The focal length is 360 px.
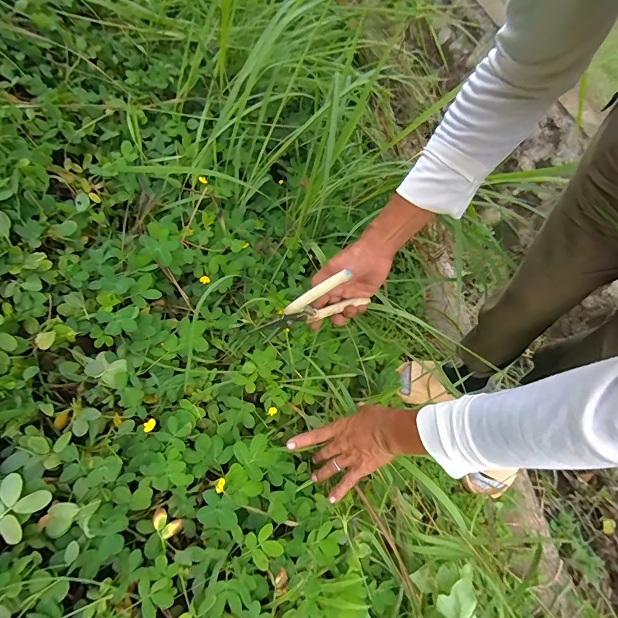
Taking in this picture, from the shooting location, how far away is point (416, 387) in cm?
91.7

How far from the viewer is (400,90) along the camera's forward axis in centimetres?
117.0

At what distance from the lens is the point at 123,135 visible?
562mm

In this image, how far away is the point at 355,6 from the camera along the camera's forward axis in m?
1.058

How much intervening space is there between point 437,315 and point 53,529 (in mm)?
971

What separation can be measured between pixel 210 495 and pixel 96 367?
20.4 centimetres

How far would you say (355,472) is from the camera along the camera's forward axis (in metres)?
0.474

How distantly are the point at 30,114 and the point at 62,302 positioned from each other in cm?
28.0

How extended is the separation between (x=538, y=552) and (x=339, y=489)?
0.612 metres

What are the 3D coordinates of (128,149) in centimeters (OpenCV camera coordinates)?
(-26.0, -23.0, 52.4)

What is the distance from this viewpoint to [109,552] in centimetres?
34.7

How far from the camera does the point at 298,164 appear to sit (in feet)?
2.648

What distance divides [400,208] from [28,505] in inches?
18.52

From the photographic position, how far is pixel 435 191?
417mm

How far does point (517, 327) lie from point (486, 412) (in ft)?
1.255

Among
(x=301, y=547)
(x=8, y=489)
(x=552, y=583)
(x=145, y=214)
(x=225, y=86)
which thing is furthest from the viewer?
(x=552, y=583)

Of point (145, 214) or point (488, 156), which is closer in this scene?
point (488, 156)

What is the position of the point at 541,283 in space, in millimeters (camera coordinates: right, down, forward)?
(358, -39, 561)

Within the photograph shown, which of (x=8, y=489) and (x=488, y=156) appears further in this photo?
(x=488, y=156)

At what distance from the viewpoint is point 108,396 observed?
1.389ft

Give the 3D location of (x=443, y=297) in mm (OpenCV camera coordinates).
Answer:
(402, -33, 1089)

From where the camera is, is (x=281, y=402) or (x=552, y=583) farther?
(x=552, y=583)

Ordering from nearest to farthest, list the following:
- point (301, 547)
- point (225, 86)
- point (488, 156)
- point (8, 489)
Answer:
1. point (8, 489)
2. point (488, 156)
3. point (301, 547)
4. point (225, 86)
